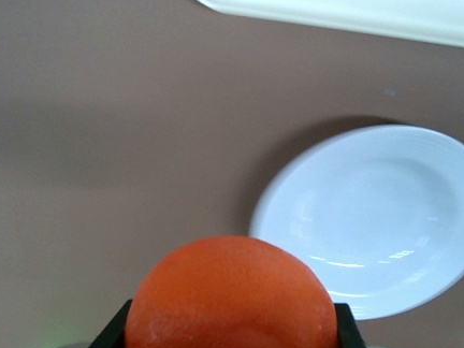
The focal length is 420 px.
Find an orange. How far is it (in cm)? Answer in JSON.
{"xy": [232, 342], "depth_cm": 11.3}
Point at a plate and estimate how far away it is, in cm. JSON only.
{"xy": [385, 207], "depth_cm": 39.7}
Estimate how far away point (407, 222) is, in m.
0.409
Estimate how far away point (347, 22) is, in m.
0.311
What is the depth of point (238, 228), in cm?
40.7
